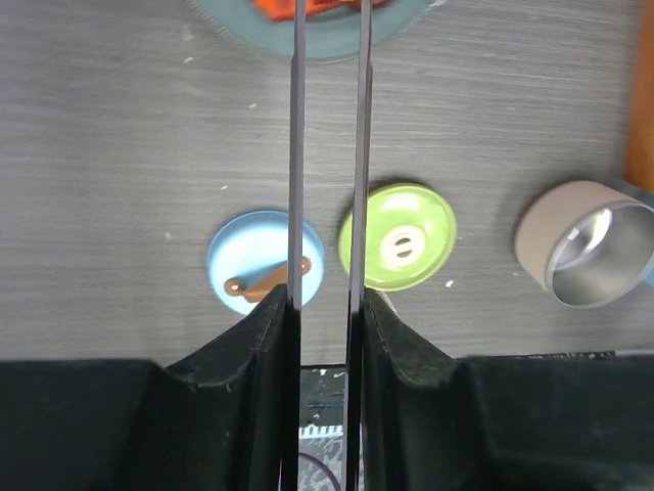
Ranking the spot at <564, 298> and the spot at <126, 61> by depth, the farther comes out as the spot at <564, 298>.
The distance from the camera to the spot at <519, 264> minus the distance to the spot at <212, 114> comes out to 5.2 inches.
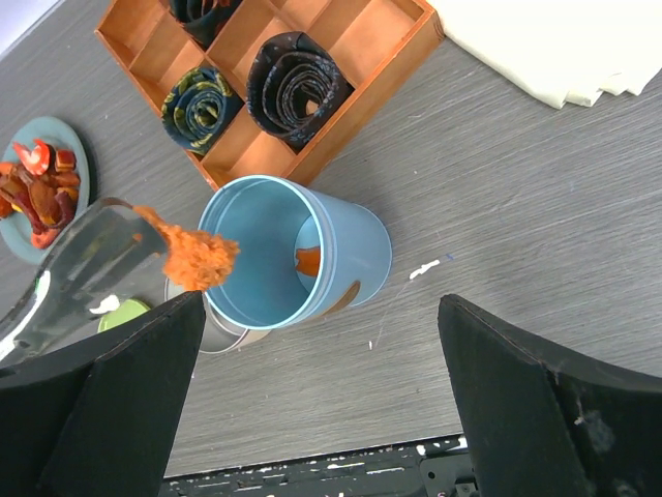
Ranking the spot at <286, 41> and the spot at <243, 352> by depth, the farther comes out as the spot at <243, 352>.
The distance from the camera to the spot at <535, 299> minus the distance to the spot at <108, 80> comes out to -8.8 inches.
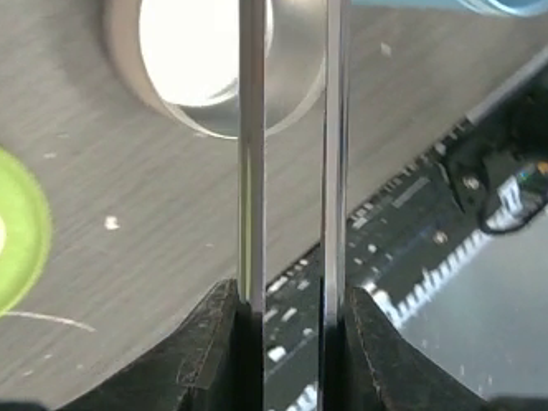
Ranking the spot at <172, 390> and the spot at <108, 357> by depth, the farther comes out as the spot at <108, 357>.
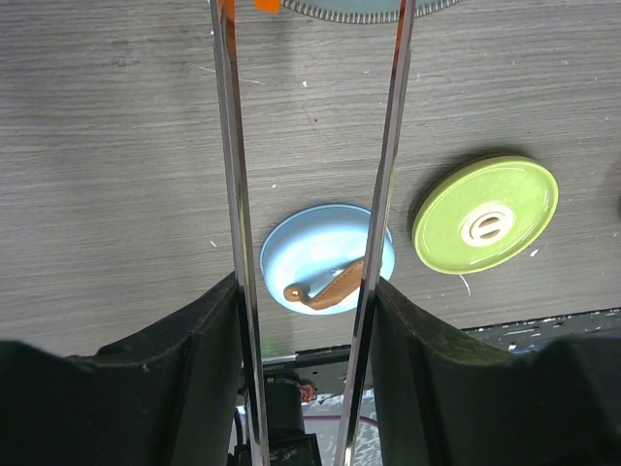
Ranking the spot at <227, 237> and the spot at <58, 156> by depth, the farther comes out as the spot at <227, 237>.
